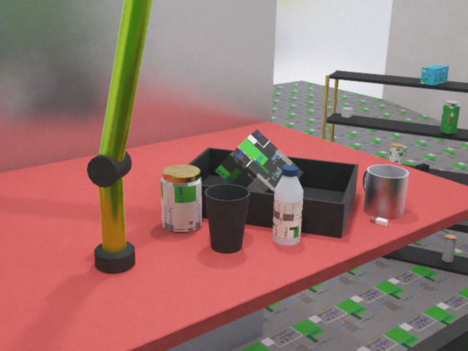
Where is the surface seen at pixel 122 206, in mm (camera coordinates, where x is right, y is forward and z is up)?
(-194, 1014, -54)

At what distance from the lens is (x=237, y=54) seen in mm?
1867

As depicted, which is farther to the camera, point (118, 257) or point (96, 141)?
point (96, 141)

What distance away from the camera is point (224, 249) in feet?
3.628

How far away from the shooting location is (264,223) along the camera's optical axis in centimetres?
122.2

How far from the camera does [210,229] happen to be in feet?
3.626

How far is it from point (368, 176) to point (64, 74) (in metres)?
0.827

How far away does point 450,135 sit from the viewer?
2.683 m

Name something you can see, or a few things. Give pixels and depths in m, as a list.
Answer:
- box (255, 164): 1.260 m
- mug (385, 191): 1.251 m

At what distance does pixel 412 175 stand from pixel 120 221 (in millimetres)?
858

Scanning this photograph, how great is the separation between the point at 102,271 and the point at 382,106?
5544mm

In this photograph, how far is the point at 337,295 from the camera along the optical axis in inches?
104.33

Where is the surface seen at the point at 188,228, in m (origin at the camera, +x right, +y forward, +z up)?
(-0.093, 1.183, -0.107)

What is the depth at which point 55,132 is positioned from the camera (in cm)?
156.3

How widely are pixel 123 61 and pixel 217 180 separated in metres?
0.615

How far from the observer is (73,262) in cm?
106.8

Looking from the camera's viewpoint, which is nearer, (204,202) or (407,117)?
(204,202)

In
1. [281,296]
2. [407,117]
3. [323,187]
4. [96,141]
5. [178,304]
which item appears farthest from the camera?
[407,117]
